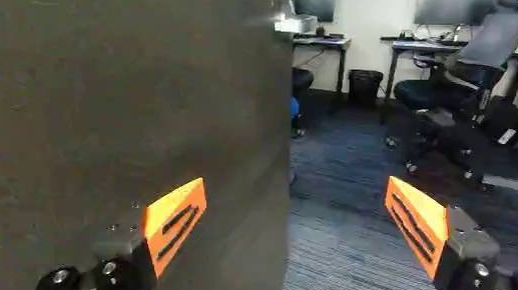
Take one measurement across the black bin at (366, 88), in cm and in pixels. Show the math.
Physical size: about 31.7 cm
Opposite edges: (350, 87), (378, 89)
Size in the image = sqrt((378 - 350)^2 + (89 - 87)^2) = 28 px
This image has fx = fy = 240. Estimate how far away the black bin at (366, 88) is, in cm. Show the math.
Depth = focal length * physical size / size in the image = 240 * 31.7 / 28 = 271.7 cm
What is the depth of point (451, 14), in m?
2.264
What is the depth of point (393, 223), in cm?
128.9
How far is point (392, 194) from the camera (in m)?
0.175
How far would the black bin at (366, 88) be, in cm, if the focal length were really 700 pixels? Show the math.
Depth = focal length * physical size / size in the image = 700 * 31.7 / 28 = 792.5 cm
